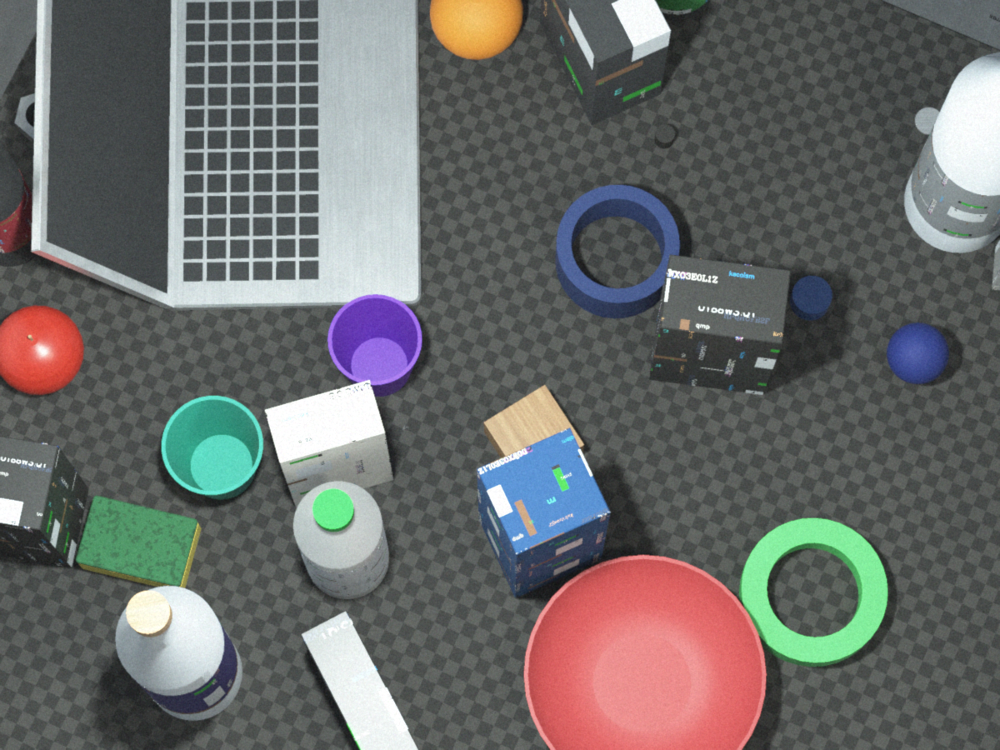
The distance of the cup at (x=212, y=447) from the cap at (x=664, y=137) is about 0.45 m.
The distance between the lens and the cup at (x=212, y=447) is 2.25 m.
The distance between the lens and the spot at pixel (x=237, y=131) is 2.31 m.
